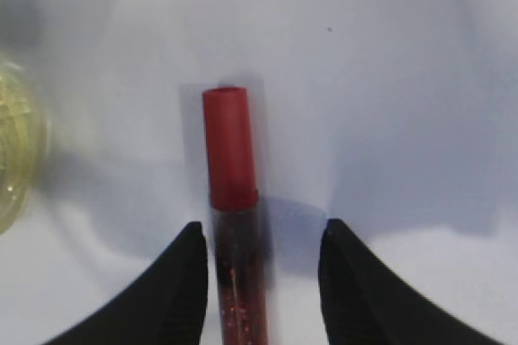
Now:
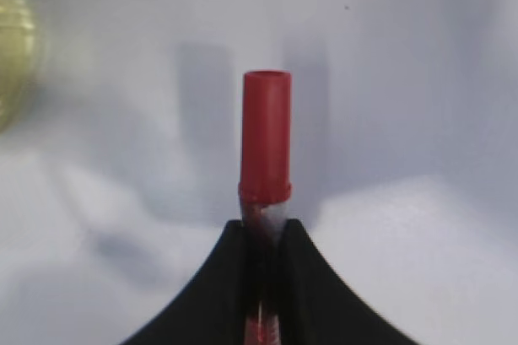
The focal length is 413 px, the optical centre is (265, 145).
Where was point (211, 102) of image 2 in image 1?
[197, 157]
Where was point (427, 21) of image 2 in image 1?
[406, 21]
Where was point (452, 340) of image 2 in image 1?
out of view
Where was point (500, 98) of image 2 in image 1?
[514, 86]
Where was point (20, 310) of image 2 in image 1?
out of view
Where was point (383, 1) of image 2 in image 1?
[351, 11]
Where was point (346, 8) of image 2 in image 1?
[312, 27]
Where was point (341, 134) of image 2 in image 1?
[342, 162]
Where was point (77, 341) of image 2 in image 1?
out of view
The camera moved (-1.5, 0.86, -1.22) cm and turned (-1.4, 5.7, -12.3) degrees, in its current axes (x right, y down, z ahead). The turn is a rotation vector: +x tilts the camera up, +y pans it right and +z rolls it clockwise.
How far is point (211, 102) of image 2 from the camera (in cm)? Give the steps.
In image 1: (197, 157)
Lens distortion: small
With the camera's turn undone = (197, 157) rotated by (1.4, -5.7, 12.3) degrees = (154, 128)
Parallax in x = 154 - 211 = -57 px
Pixels from centre = 154 - 265 = -111 px
Depth = (focal length × move right - pixels from centre × move ahead) / parallax = (413 × (-1.5) - (-111) × (-1.22)) / (-57) = (-619.5 - 135.42) / (-57) = -754.92 / (-57) = 13.2 cm
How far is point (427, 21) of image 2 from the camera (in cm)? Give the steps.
In image 1: (406, 21)
Lens distortion: small
With the camera's turn undone = (406, 21) rotated by (1.4, -5.7, 12.3) degrees = (386, 42)
Parallax in x = 386 - 427 = -41 px
Pixels from centre = 386 - 265 = 121 px
Depth = (focal length × move right - pixels from centre × move ahead) / parallax = (413 × (-1.5) - 121 × (-1.22)) / (-41) = (-619.5 - (-147.62)) / (-41) = -471.88 / (-41) = 11.5 cm
